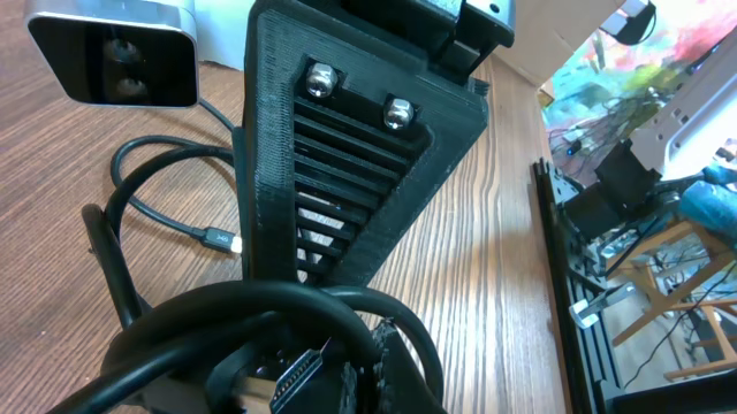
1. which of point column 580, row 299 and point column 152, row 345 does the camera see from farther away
point column 580, row 299
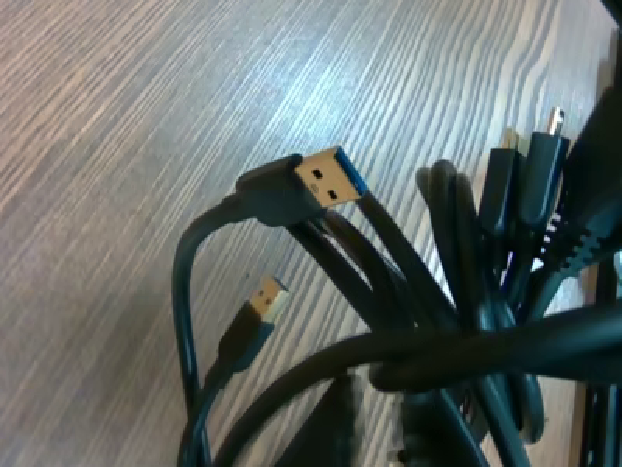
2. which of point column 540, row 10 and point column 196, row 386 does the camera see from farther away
point column 540, row 10
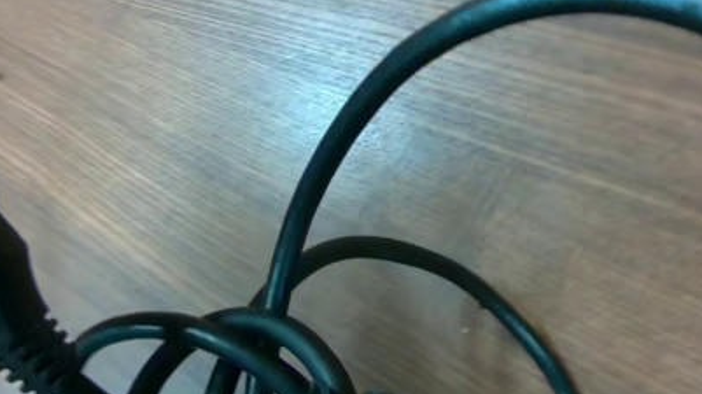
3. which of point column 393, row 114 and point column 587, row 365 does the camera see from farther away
point column 393, row 114
